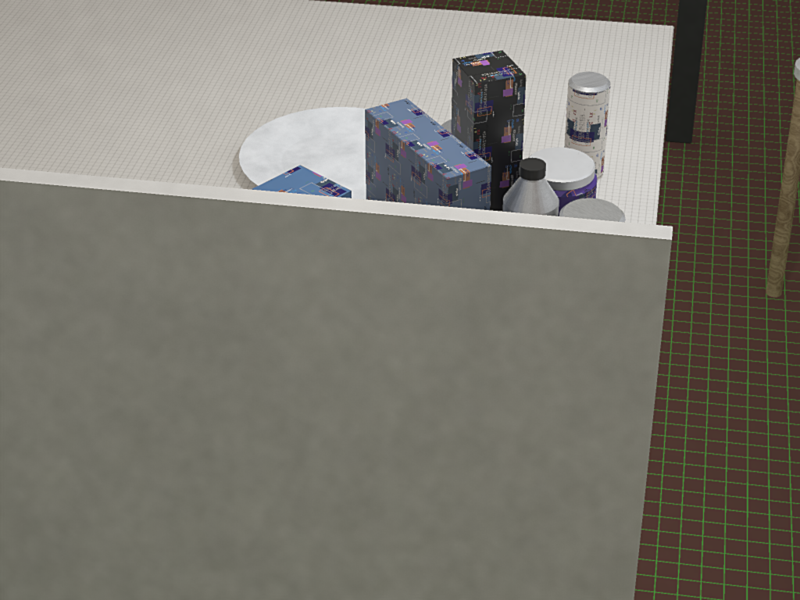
The spot at pixel 407,176 is at a depth of 2.0 m.
The vector from the box at pixel 491,115 to the can at pixel 588,116 has a length of 0.2 m.
Seen from the camera, the can at pixel 588,116 lies at a depth of 2.1 m.
